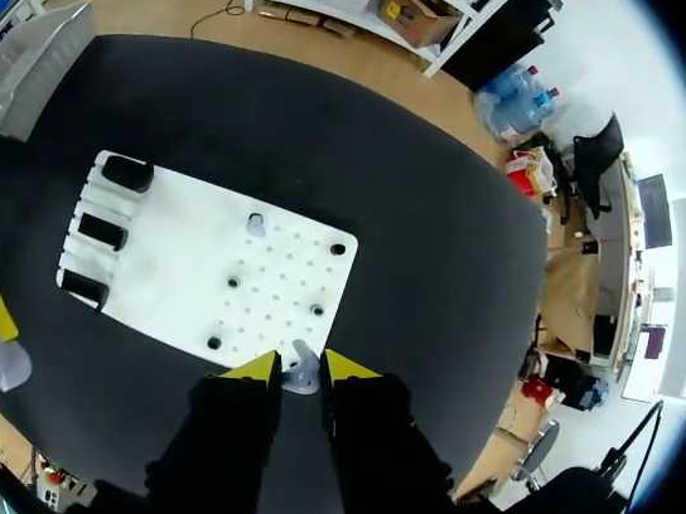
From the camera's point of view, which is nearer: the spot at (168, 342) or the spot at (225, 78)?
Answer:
The spot at (168, 342).
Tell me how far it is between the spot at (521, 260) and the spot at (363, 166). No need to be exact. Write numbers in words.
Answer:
Twenty-nine centimetres.
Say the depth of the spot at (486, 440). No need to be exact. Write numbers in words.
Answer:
Thirty-three centimetres.
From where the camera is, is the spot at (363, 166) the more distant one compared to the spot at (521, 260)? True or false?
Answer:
False.
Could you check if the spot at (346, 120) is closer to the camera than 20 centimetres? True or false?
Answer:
False.
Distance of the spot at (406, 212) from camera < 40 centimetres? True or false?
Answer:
True.
